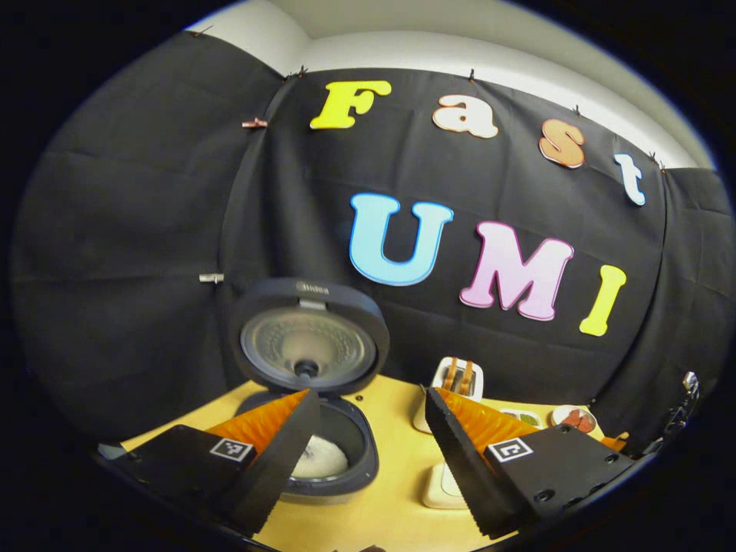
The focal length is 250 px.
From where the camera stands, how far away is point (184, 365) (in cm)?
70.4

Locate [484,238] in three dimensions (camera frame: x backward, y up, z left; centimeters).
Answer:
(-68.2, 13.0, -35.7)

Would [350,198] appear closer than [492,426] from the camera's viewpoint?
No

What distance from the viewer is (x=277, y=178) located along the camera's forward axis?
2.636ft

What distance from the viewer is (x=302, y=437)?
0.337 feet

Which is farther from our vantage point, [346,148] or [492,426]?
[346,148]

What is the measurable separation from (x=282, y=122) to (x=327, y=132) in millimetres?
232

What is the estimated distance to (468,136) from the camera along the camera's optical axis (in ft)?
2.15

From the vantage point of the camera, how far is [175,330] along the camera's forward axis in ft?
2.22

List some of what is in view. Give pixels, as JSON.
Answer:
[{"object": "yellow worktop", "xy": [399, 468]}]

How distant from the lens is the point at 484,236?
0.68m

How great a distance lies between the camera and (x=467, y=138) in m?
0.66

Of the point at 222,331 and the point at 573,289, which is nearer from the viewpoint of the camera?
the point at 573,289

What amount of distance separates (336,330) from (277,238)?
62.8cm

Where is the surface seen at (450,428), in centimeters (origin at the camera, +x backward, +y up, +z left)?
(-9.0, -8.2, -3.9)

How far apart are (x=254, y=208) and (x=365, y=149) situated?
0.48 meters

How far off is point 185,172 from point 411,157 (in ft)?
2.56

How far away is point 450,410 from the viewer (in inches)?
4.18
